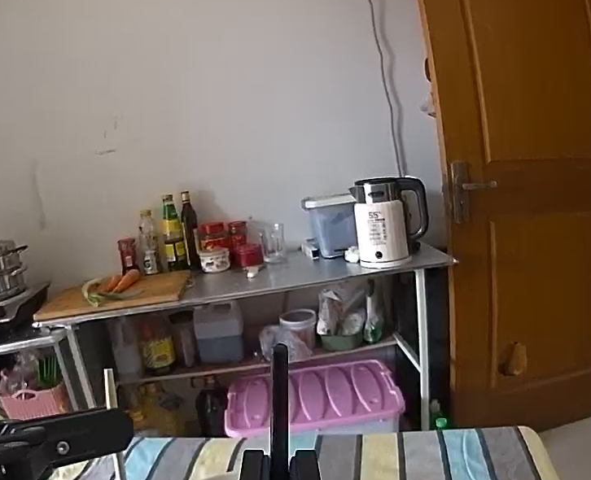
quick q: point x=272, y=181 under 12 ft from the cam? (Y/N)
Y
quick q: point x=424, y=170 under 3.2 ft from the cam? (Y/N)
N
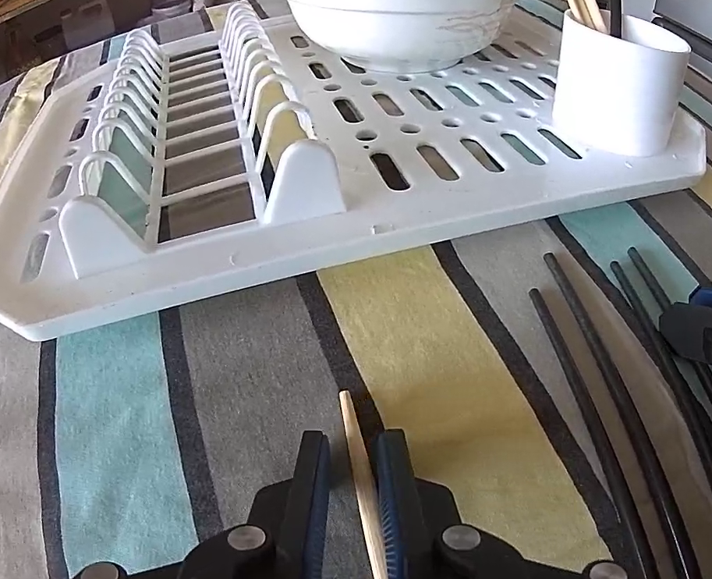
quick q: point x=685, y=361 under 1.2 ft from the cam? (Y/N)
Y
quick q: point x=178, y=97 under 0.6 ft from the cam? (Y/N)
N
